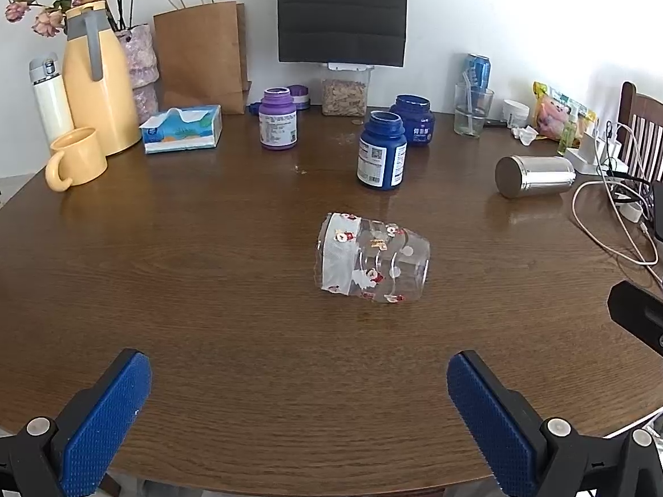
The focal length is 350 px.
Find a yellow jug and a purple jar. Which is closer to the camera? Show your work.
Yellow jug: at (95, 71), depth ≈ 47.9 cm
Purple jar: at (276, 109), depth ≈ 53.3 cm
Depths: 47.9 < 53.3
Closer to the camera: yellow jug
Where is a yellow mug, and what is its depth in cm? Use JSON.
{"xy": [76, 161], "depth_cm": 49.0}
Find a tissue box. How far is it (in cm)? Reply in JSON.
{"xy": [193, 128], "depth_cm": 55.9}
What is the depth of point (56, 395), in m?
0.229
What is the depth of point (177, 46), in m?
0.665
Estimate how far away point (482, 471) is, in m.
0.186
